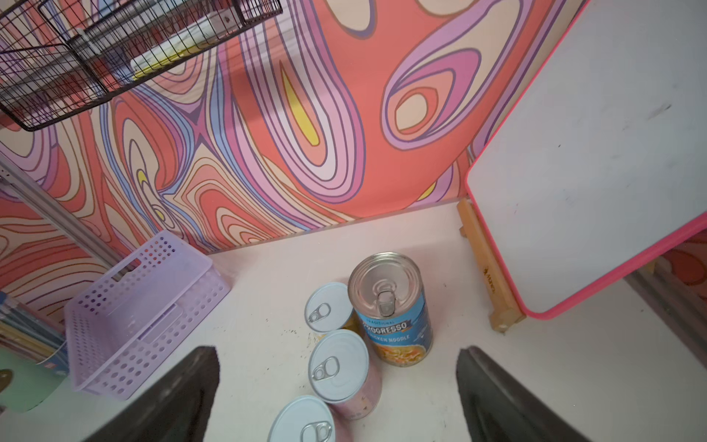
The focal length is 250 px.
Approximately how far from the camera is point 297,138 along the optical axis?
1.682ft

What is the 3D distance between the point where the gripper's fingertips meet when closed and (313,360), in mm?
240

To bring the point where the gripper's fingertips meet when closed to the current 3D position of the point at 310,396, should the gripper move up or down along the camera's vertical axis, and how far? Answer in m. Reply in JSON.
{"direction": "down", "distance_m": 0.132}

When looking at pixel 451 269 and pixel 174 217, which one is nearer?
pixel 451 269

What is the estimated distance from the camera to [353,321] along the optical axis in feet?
1.114

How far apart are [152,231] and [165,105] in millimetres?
371

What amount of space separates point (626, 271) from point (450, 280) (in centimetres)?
20.8

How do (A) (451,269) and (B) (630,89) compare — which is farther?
(A) (451,269)

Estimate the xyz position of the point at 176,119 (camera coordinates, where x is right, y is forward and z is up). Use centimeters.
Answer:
(-34.8, 52.3, 19.9)

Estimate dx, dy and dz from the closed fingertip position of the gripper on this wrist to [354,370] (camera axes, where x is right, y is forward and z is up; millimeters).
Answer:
(14, 186, -108)

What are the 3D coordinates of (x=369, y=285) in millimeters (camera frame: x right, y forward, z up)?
(33, 298, -73)

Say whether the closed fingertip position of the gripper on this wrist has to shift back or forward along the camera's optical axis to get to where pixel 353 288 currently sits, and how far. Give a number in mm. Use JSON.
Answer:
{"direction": "forward", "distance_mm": 204}

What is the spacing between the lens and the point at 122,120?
0.540 metres

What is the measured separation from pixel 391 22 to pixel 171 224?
0.697m

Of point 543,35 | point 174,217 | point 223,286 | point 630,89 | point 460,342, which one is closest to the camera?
point 630,89

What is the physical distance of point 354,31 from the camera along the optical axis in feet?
1.308

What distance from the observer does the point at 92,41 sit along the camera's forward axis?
1.291 ft

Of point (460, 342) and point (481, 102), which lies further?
point (481, 102)

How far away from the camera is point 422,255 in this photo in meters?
0.441

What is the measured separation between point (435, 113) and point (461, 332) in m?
0.344

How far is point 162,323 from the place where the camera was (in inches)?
18.01

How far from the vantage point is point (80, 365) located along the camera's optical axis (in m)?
0.423

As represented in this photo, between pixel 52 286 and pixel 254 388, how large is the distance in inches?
27.82

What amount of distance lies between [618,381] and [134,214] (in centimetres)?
97.1

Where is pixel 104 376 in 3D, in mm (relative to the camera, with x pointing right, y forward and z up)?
(-380, 396, -233)

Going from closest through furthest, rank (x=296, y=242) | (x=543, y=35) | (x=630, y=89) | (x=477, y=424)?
(x=477, y=424), (x=630, y=89), (x=543, y=35), (x=296, y=242)

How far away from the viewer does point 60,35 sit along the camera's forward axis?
1.318 ft
